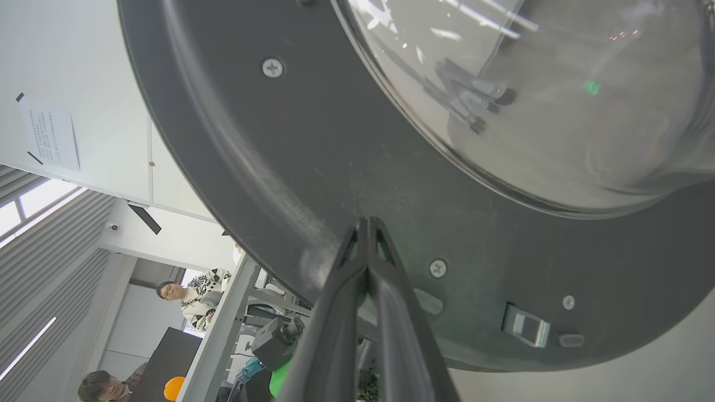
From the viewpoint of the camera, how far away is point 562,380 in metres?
0.475

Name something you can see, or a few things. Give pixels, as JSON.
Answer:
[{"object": "door latch", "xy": [524, 326]}]

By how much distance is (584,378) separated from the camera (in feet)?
1.473

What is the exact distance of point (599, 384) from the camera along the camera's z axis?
428 mm
